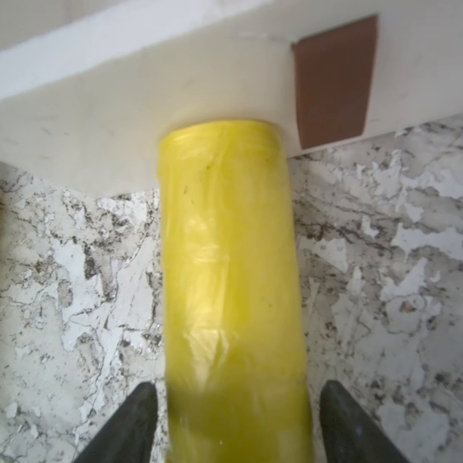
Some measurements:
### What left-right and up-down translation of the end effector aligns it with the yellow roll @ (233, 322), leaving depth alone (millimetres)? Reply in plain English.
Approximately 0 millimetres to the right and 30 millimetres up.

